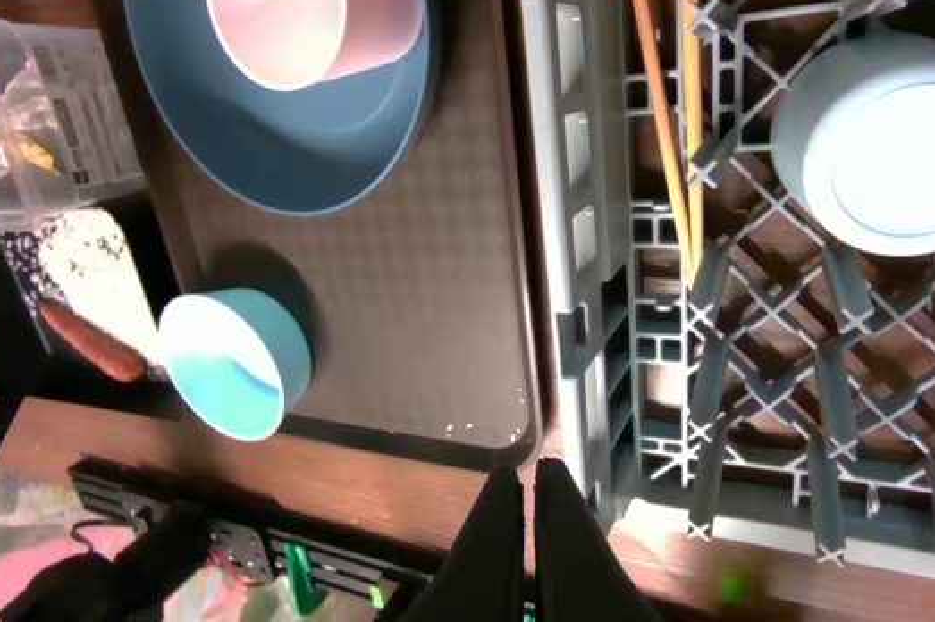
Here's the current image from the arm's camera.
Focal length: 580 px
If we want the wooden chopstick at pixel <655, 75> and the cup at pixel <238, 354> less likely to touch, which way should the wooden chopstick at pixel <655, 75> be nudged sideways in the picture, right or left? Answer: right
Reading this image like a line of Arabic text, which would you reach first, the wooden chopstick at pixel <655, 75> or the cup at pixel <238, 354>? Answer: the wooden chopstick
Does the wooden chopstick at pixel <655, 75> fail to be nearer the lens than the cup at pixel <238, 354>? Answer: no
